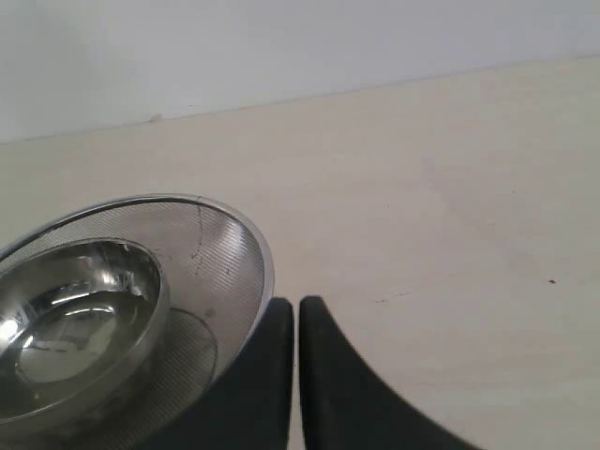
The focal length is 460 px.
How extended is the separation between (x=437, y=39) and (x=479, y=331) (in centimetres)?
44.8

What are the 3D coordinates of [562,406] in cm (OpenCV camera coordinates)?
(14.7, 11.3, 26.0)

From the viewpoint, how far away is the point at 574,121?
505 mm

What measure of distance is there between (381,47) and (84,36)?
39.5cm

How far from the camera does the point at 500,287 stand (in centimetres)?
33.6

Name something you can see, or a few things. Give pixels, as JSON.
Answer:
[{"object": "steel mesh bowl", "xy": [230, 254]}]

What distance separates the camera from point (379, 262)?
0.376 metres

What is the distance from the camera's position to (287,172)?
515mm

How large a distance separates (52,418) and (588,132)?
52.4 centimetres

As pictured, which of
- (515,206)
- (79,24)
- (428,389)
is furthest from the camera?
(79,24)

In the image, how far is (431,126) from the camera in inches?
21.58

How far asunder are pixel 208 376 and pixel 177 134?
41.3 cm

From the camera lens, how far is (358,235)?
40.6cm

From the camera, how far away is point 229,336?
12.92 inches

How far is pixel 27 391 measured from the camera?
30.7cm

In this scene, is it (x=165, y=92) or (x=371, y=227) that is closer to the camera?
(x=371, y=227)

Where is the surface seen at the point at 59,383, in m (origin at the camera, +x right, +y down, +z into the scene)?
(-0.160, 0.120, 0.312)
